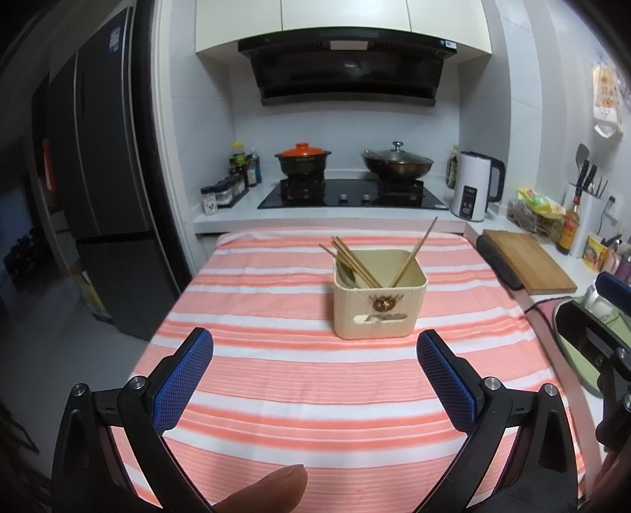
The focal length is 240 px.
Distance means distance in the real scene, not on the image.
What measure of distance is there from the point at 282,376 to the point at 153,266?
0.87 m

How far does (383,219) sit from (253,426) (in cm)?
69.5

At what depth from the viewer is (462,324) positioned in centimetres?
43.5

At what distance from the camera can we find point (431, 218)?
0.76 meters

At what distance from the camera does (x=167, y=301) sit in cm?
102.1

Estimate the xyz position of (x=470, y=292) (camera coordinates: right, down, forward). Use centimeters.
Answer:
(39.0, 7.8, 51.2)

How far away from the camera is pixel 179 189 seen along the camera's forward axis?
2.493 feet

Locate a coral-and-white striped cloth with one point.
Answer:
[276,395]

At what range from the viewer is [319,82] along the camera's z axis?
907 mm

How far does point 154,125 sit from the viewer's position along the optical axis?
0.60 meters

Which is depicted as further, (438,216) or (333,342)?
(438,216)

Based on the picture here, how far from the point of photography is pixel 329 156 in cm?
123.4

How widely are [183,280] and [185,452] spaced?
0.81 meters

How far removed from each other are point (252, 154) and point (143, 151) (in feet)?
2.07

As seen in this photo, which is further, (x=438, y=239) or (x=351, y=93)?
(x=351, y=93)

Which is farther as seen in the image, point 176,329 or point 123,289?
point 123,289

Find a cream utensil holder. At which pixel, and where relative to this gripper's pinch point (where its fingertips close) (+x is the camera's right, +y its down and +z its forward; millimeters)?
(379, 294), offset (107, 19, 248)

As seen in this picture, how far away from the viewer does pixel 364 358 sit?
402 mm

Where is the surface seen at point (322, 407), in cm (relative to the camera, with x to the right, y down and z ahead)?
(1.3, 22.5, 32.7)
